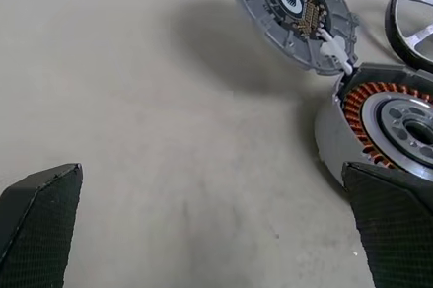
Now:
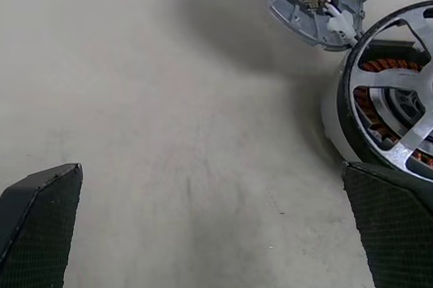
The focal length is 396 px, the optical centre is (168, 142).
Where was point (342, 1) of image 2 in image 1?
[335, 26]
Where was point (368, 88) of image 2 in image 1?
[360, 111]
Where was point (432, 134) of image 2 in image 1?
[423, 157]
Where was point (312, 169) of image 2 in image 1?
[307, 191]
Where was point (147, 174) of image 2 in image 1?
[143, 196]
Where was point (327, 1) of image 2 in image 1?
[320, 26]
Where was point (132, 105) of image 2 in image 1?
[129, 127]
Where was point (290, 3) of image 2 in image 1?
[284, 29]
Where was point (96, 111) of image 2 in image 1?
[93, 134]
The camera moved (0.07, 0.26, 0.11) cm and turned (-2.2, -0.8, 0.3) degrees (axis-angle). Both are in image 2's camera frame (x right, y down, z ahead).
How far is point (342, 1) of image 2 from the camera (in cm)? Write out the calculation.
Same point in image 1: (335, 26)
Lens distortion: small
Corrected for the turn = (335, 26) rotated by (2.2, 0.8, -0.3) degrees = (343, 8)
Shift in y = 8 − 1 = 7 px, too small to triangulate
Estimated depth ≈ 16.1 cm
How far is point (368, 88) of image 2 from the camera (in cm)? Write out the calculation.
Same point in image 1: (360, 111)
Lens distortion: small
Corrected for the turn = (360, 111) rotated by (2.2, 0.8, -0.3) degrees = (367, 94)
Shift in y = 94 − 88 = 6 px, too small to triangulate
Estimated depth ≈ 14.6 cm
